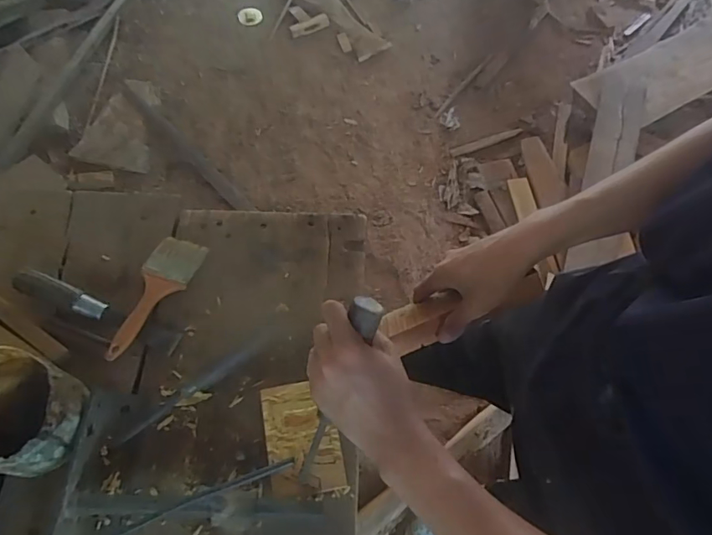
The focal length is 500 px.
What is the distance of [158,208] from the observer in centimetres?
76.3

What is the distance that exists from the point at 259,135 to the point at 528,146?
3.364 ft

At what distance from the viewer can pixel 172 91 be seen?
1993mm

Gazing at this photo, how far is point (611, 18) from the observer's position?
7.702ft

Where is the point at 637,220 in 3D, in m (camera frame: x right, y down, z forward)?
(0.256, -0.042, 0.451)

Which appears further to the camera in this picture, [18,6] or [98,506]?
[18,6]

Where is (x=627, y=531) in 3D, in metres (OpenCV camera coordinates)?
(0.212, 0.205, 0.386)

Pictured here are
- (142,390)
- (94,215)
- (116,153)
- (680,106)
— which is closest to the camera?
(142,390)

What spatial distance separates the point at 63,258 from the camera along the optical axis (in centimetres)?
70.0

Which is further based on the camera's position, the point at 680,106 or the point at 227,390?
the point at 680,106

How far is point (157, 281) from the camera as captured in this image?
67.2 centimetres

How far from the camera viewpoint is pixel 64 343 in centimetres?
62.6

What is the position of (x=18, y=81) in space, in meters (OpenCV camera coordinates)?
(-1.228, -0.674, 1.800)

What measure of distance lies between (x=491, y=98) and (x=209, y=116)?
1.18 meters

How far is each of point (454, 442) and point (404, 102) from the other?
141.1 cm

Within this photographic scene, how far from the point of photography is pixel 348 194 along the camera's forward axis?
1833mm

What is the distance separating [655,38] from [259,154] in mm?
1869

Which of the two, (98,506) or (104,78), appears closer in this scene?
(98,506)

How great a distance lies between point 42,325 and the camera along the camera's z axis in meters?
0.64

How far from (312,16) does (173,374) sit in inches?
81.71

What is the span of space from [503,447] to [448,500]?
3.507ft

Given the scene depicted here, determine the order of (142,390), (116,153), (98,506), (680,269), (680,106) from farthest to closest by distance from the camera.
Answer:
1. (680,106)
2. (116,153)
3. (142,390)
4. (98,506)
5. (680,269)

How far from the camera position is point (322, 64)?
83.65 inches
